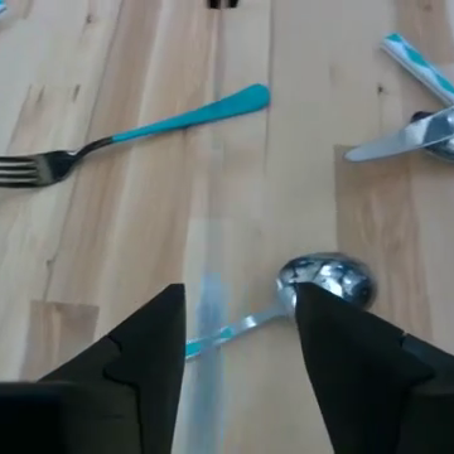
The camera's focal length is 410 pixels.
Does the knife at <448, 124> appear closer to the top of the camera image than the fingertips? Yes.
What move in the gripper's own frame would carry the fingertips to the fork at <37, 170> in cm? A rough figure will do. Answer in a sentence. Move the gripper 12 centimeters to the left, 0 centimeters up and 17 centimeters forward.
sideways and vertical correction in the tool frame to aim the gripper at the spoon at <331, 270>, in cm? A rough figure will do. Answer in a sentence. The sideways and vertical offset from the gripper's axis to the spoon at <331, 270> is 6 centimeters to the right and 4 centimeters down.
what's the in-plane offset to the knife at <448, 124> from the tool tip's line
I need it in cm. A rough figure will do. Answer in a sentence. Move 14 centimeters to the right and 3 centimeters up to align with the knife at <448, 124>.
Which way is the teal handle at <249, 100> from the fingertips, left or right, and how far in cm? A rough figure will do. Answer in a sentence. I'd say 2 centimeters to the right.
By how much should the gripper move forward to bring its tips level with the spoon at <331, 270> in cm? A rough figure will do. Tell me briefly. Looks like 10 centimeters.
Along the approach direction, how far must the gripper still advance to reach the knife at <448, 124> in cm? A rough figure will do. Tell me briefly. Looks like 15 centimeters.
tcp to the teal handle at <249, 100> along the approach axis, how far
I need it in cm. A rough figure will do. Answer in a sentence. I'd say 20 centimeters.
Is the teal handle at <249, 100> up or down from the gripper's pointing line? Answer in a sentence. In the gripper's frame, the vertical direction toward the teal handle at <249, 100> is up.
